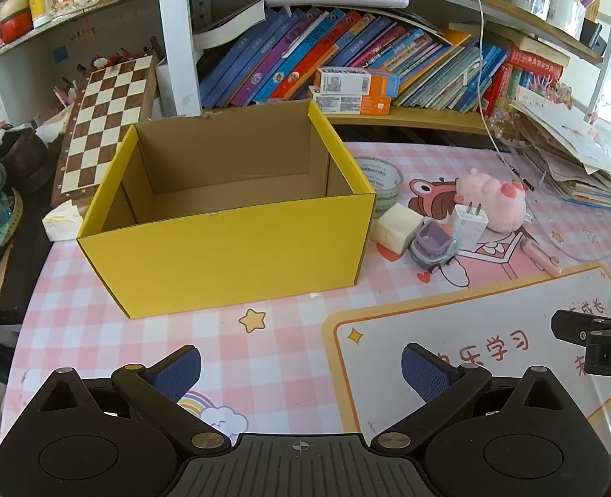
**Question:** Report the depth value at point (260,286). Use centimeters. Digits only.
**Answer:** 29.2

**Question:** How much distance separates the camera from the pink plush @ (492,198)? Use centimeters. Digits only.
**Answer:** 36.1

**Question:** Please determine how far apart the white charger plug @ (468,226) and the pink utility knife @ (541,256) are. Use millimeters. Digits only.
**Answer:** 140

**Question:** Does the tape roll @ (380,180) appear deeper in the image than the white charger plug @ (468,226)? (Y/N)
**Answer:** Y.

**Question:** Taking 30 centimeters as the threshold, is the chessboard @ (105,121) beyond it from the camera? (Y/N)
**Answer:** Y.

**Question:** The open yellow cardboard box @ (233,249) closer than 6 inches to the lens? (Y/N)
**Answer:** N.

